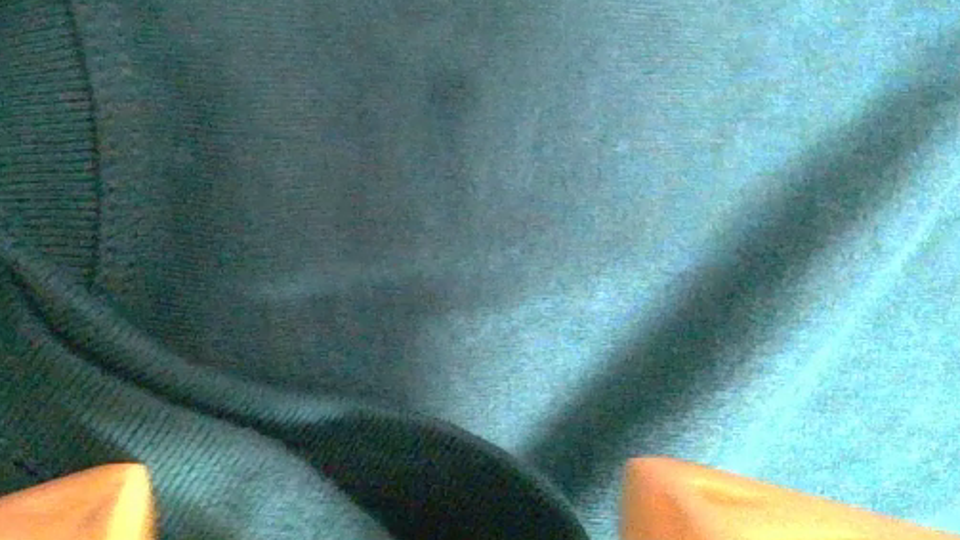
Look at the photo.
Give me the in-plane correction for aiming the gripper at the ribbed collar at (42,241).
Jog 1.7 inches left and 1.1 inches up.
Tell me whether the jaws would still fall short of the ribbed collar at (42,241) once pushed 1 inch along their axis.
No
